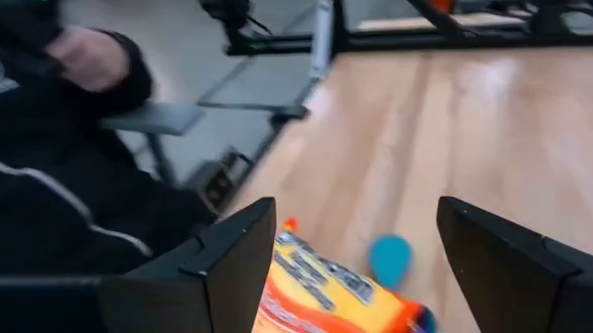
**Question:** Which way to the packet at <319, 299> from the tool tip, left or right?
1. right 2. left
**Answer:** 2

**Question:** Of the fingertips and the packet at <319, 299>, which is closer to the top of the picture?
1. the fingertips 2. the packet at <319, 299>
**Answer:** 1

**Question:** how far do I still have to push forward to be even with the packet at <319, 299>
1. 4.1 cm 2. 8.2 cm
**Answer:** 2

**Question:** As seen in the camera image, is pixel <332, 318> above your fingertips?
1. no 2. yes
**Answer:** 1

